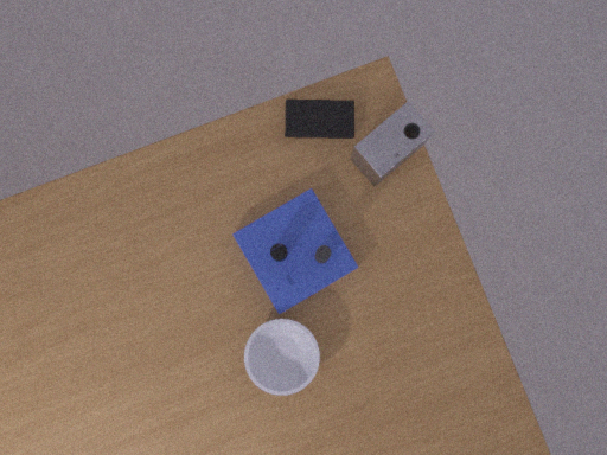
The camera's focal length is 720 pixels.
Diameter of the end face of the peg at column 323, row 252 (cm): 2
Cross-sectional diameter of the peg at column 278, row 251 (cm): 2
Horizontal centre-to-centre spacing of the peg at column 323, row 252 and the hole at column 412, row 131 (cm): 19
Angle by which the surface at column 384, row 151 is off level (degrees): 0
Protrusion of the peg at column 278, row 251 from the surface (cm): 3
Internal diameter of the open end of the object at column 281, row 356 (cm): 8
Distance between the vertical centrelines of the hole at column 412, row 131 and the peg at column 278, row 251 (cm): 22
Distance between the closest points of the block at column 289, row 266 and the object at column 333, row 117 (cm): 7
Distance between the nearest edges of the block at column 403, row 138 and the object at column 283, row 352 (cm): 20
